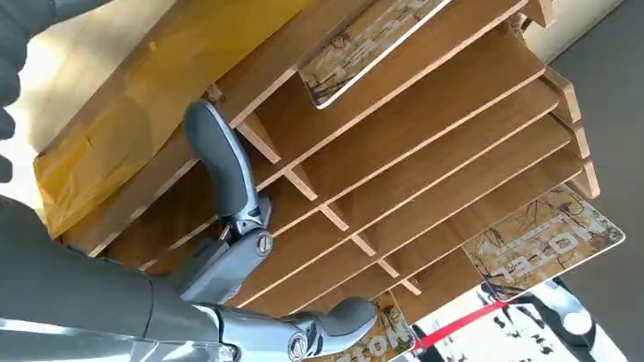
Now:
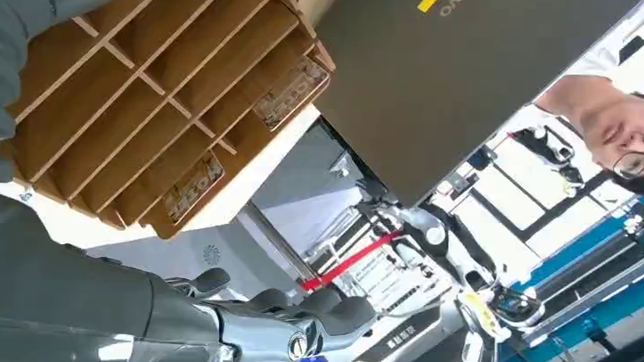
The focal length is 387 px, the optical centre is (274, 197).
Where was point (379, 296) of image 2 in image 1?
[478, 361]
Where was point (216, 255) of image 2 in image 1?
hidden
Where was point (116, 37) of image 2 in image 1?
[299, 150]
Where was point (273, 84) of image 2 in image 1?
[502, 219]
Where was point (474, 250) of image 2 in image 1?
[633, 353]
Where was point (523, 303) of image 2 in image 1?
out of view
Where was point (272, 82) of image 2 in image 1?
[501, 217]
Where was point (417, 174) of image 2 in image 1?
out of view
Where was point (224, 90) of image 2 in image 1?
[432, 227]
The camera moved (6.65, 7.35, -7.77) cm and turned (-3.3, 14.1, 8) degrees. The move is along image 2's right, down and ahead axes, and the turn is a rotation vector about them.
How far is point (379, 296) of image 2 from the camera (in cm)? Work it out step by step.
Match in image 1: (478, 361)
Lens distortion: small
Without the rotation = (478, 361) rotated by (3.3, -14.1, -8) degrees = (382, 301)
Disparity in y = 301 - 296 = 5 px, too small to triangulate
Depth by eye ~ 598.9 cm
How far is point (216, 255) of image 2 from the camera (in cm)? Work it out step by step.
Match in image 1: hidden, so can't triangulate
Depth by eye ~ 167.0 cm
